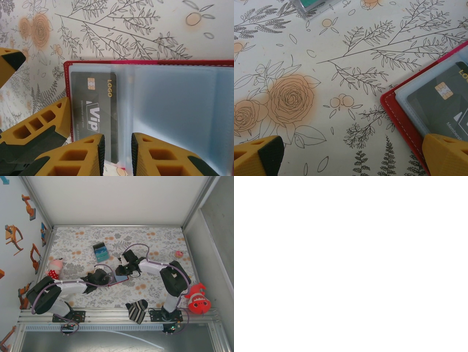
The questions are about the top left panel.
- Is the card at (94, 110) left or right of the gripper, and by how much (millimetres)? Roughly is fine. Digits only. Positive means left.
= 23
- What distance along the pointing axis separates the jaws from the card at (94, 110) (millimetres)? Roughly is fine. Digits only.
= 47
